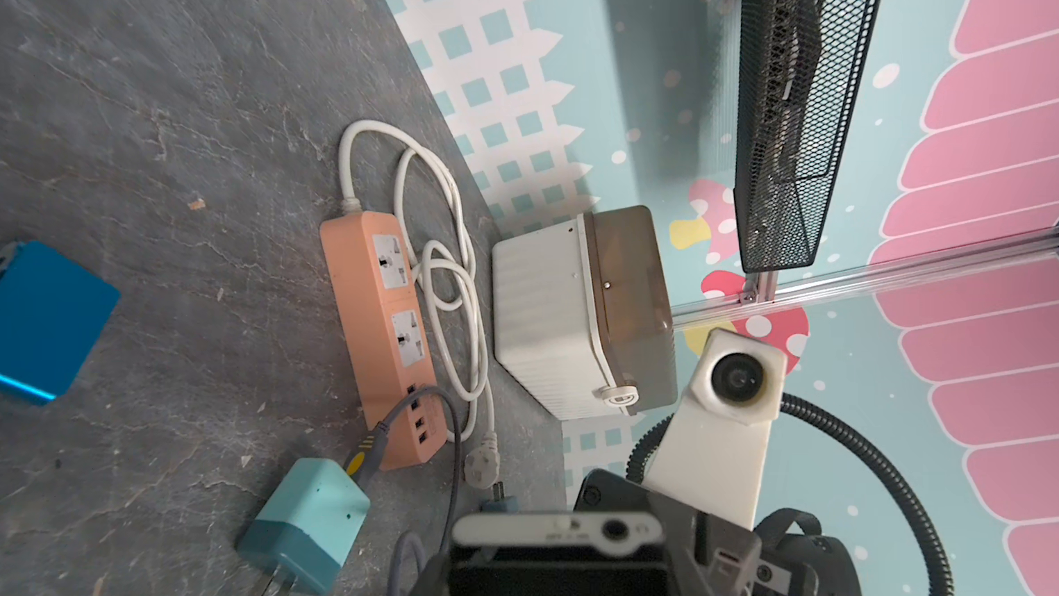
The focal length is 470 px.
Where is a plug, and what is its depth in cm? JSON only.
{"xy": [296, 542], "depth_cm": 20.2}
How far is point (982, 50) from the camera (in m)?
0.586
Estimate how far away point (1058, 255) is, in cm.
82.6
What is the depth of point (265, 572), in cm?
20.7
